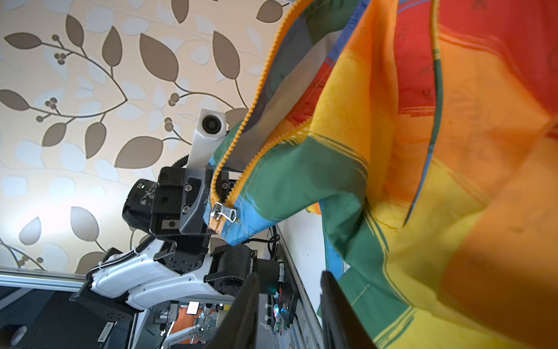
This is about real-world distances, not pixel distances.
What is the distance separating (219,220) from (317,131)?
106 millimetres

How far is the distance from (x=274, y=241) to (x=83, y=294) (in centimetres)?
37.1

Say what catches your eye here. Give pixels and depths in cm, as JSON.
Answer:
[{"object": "silver zipper slider", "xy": [224, 212], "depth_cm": 16.3}]

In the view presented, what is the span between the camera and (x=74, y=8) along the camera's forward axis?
61.1 centimetres

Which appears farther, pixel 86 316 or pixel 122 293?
pixel 86 316

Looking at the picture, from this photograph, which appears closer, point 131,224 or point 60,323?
point 131,224

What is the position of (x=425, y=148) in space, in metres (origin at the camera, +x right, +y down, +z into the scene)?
(0.089, -0.015, 0.117)

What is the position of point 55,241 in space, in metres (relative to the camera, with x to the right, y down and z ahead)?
(-0.684, 0.190, 0.664)

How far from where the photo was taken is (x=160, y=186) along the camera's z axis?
0.23 meters

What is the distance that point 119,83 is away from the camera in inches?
25.41

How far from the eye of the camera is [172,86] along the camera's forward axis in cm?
66.7

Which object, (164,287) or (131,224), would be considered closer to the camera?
(131,224)

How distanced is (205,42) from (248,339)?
0.80m

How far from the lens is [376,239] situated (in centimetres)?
12.9

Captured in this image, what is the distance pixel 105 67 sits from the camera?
2.085 feet

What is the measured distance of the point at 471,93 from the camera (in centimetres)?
9.1

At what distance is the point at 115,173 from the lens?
0.67 metres

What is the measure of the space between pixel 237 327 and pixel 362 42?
0.15m
